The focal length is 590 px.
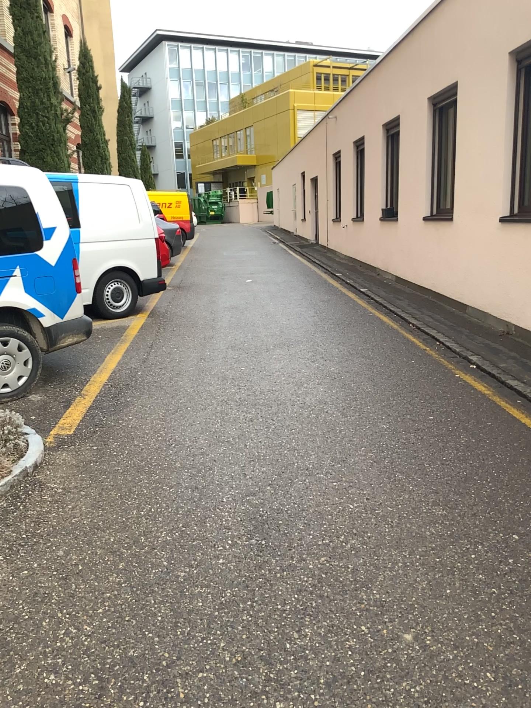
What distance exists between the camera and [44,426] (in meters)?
4.07

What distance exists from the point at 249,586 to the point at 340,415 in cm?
204

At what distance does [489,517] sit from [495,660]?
96 cm

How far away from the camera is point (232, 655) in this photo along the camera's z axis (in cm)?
204

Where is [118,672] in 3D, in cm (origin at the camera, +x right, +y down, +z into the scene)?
(-49, 109, 197)

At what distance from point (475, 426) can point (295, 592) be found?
2.21 meters

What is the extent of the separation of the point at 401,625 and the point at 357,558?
42 centimetres

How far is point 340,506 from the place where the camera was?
119 inches

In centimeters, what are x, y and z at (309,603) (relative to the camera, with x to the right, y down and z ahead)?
(18, 100, 229)

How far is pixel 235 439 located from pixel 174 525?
1045mm

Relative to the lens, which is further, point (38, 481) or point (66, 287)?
point (66, 287)

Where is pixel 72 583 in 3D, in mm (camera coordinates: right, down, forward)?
(-796, 981, 2428)

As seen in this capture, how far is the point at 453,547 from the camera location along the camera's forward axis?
265 cm

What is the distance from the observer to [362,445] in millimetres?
3756

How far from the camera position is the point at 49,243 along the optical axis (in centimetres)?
491

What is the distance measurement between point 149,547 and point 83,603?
1.37ft

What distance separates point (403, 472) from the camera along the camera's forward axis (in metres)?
3.37

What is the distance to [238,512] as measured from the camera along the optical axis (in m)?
2.97

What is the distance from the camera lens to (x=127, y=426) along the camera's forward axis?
4078 mm
